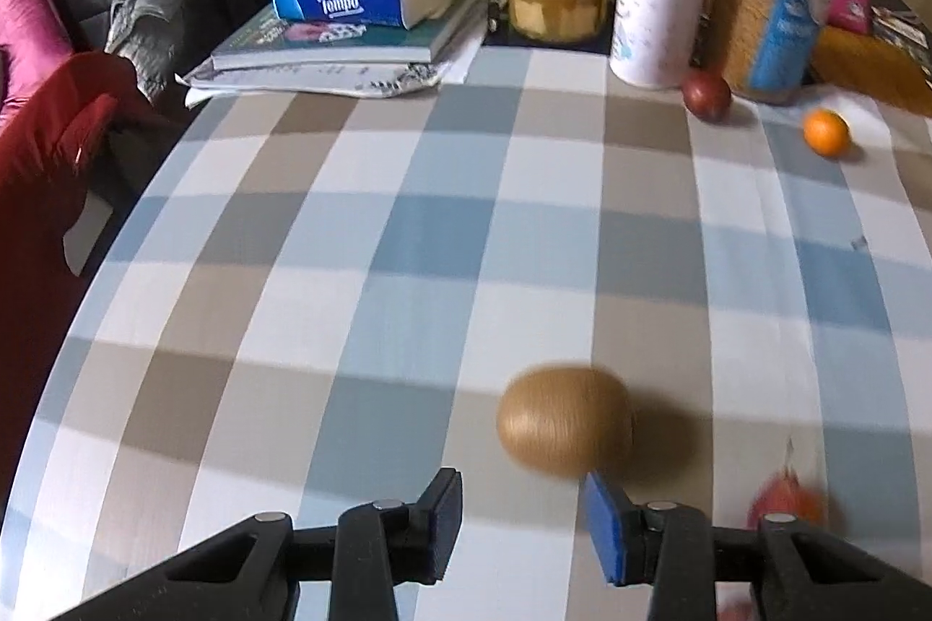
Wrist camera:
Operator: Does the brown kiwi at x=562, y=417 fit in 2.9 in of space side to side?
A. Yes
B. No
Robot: A.
